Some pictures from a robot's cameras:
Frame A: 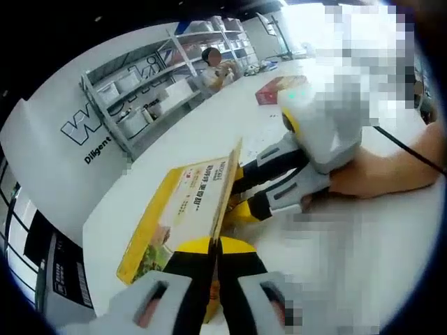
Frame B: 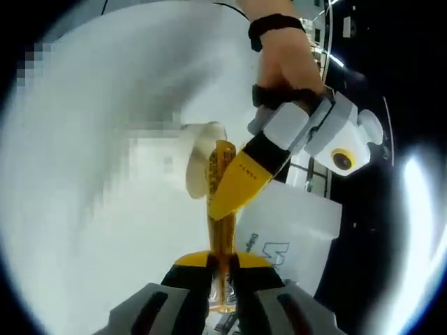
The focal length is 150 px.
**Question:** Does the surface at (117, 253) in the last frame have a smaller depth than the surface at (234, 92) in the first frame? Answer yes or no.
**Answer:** Yes

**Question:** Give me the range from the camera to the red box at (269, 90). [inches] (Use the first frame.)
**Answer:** 16.8 inches

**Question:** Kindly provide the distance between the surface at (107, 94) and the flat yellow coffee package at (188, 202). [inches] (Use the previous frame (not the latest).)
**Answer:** 76.8 inches

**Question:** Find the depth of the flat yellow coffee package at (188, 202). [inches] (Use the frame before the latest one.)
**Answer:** 7.3 inches

